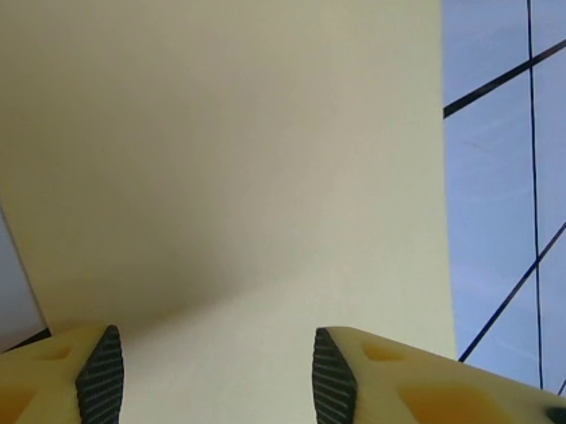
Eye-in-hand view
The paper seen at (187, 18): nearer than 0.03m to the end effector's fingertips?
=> no
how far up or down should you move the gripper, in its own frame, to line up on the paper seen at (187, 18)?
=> 0.050m up
